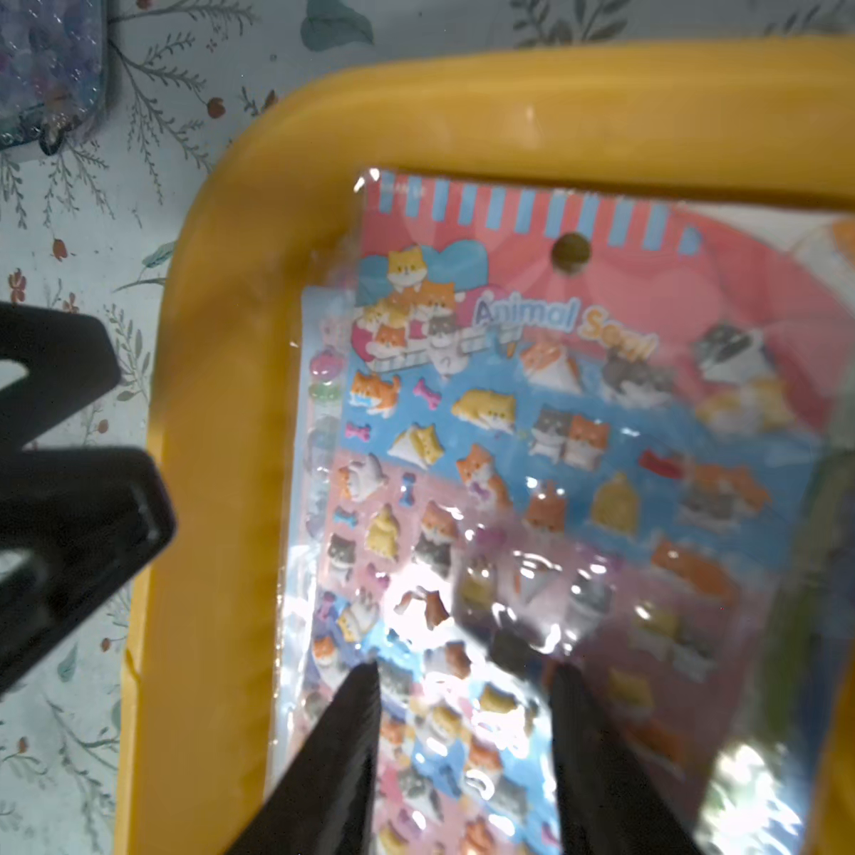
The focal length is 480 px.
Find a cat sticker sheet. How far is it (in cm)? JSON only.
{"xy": [592, 369], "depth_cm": 9.2}
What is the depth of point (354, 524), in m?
0.117
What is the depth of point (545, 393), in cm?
9.7
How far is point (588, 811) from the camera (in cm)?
7.0
